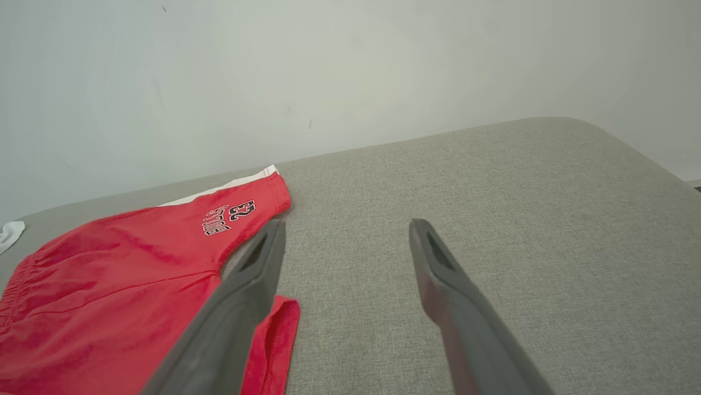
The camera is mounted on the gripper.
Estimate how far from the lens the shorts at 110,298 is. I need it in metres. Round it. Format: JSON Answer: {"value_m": 0.27}
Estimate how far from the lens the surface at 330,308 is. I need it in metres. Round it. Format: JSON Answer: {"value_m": 0.24}
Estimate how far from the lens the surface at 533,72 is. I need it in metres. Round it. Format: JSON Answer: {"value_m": 0.53}
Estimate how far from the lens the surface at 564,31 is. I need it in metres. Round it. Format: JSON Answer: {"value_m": 0.49}
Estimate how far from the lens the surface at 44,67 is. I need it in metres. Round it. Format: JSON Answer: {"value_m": 0.56}
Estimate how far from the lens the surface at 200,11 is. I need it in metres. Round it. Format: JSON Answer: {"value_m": 0.50}
